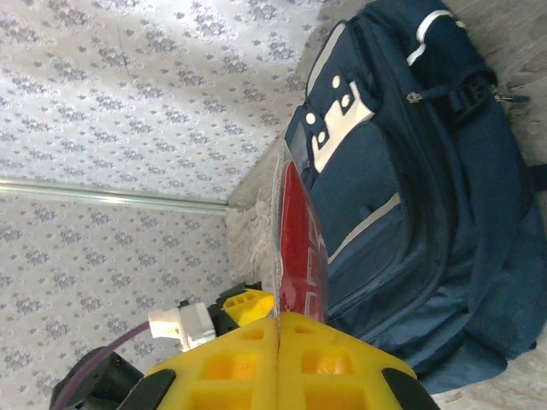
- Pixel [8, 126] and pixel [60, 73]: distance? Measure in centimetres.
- It's about 21.1 cm.
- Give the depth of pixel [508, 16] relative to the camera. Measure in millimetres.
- 337 mm from the camera.
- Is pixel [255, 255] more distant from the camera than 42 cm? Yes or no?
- Yes
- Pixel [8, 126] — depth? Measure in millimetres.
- That's 669 mm.
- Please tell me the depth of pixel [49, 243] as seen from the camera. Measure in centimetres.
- Roughly 83.6 cm.
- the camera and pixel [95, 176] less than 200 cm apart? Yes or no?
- Yes
